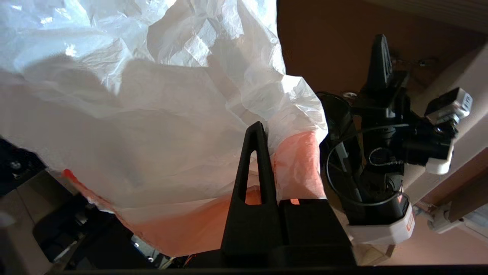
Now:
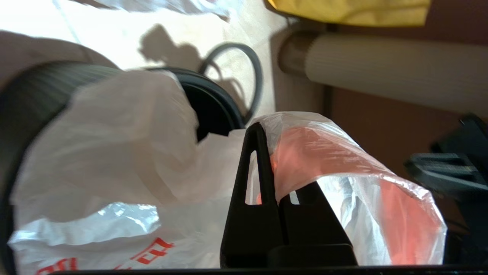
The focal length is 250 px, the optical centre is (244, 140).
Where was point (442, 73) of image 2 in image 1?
out of view
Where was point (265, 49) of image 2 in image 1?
out of view
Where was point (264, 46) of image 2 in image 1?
out of view
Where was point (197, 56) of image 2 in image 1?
out of view
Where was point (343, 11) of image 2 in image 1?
out of view
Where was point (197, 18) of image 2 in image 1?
out of view
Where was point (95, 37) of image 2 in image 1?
out of view
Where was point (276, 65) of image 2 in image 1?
out of view
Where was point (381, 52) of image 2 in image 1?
out of view
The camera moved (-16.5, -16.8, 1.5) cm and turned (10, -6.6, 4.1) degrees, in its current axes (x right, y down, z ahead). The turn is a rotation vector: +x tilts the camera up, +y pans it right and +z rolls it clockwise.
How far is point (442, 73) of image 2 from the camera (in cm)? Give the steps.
Same point in image 1: out of view, so can't triangulate
Depth ≈ 53.7 cm
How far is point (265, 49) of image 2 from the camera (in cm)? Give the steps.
Same point in image 1: out of view, so can't triangulate
Depth ≈ 65.9 cm
